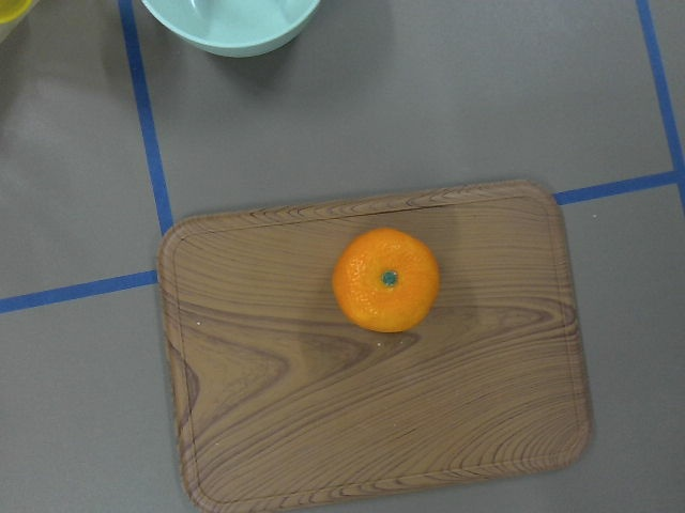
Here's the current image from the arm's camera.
Input: How far is the brown wooden board at column 322, row 429 to the small bright-orange mandarin at column 385, row 278?
1: 625mm
2: 365mm
3: 124mm
4: 213mm
Output: 3
Input: How far is the spot at column 467, row 368 to the spot at column 480, row 445?
1: 56mm
2: 35mm
3: 91mm
4: 22mm
Output: 1
Input: How far is the spot at column 377, row 234 to the spot at column 69, row 470?
1: 272mm
2: 593mm
Output: 1
Input: How far is the spot at column 5, row 111 to the spot at column 572, row 60?
1: 284mm
2: 432mm
Output: 2
Input: Would you say the spot at column 377, row 234 lies more than 490mm from where the camera is?
1: Yes
2: No
Output: 2
Input: Depth comparison between the spot at column 5, row 111 and the small bright-orange mandarin at column 385, row 278: which is farther?
1: the small bright-orange mandarin at column 385, row 278
2: the spot at column 5, row 111
Output: 2
